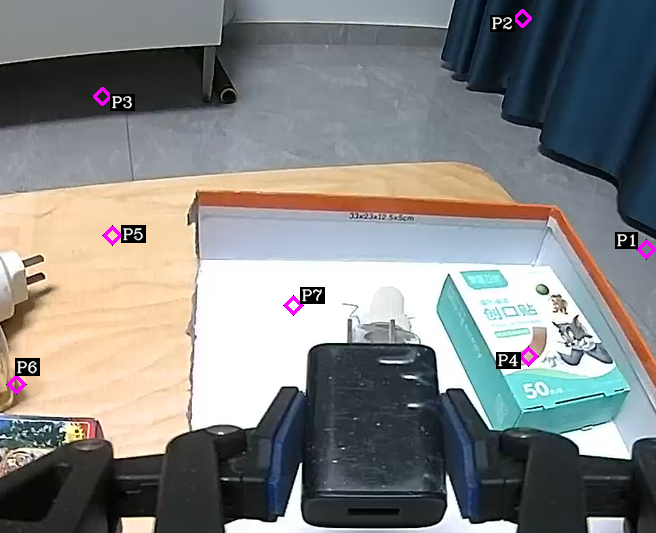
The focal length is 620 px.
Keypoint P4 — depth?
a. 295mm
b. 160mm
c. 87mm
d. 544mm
a
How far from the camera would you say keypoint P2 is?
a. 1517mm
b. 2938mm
a
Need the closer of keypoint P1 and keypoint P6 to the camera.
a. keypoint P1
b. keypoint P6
b
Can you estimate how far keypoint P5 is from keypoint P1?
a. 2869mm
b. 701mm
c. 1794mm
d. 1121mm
d
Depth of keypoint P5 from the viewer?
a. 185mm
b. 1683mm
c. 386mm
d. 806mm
c
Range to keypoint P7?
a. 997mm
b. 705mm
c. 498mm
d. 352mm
d
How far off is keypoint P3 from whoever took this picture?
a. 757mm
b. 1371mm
b
